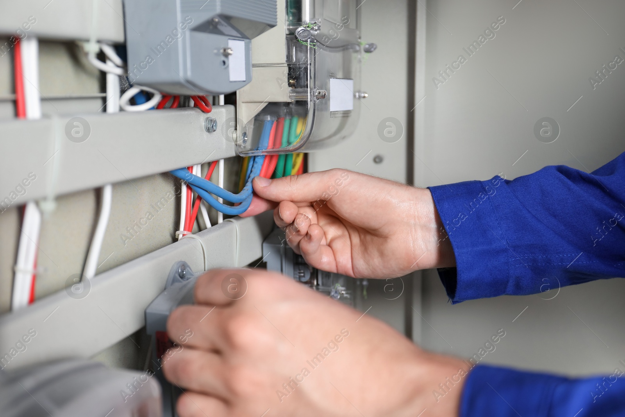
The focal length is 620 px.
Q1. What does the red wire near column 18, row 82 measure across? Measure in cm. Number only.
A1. 0.6

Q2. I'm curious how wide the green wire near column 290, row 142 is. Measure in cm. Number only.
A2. 0.7

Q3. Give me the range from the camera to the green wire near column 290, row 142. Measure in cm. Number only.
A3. 65.0

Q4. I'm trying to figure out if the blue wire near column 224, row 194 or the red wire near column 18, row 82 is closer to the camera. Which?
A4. red wire

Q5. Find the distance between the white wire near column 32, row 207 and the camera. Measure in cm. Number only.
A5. 42.9

